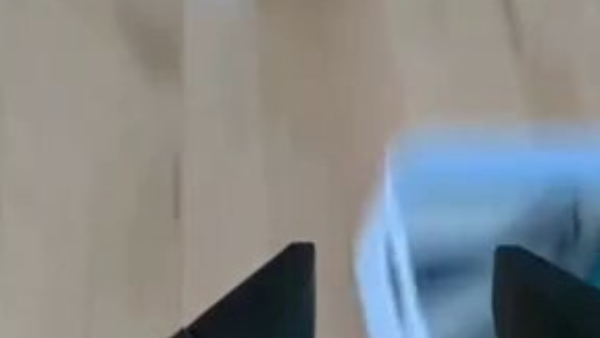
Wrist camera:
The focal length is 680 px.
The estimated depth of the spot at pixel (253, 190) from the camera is 14.9 inches.
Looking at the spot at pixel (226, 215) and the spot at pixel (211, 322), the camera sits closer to the spot at pixel (211, 322).
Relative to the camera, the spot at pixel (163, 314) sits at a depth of 13.2 inches.
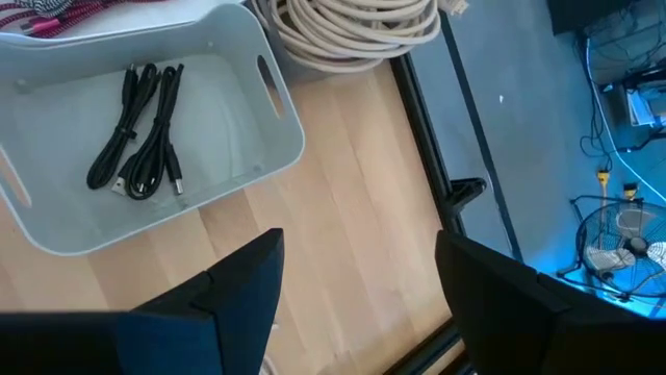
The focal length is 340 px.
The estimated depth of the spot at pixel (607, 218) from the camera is 83.9 inches.
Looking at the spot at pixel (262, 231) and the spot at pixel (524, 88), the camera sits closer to the spot at pixel (262, 231).
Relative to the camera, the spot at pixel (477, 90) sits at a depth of 74.7 inches.
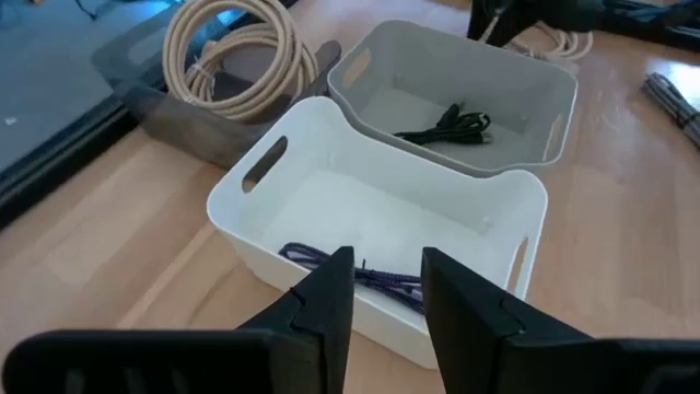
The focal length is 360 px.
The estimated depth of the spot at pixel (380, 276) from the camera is 10.7 inches.
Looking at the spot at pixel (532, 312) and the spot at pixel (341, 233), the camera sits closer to the spot at pixel (532, 312).
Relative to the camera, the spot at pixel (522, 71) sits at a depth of 13.5 inches.
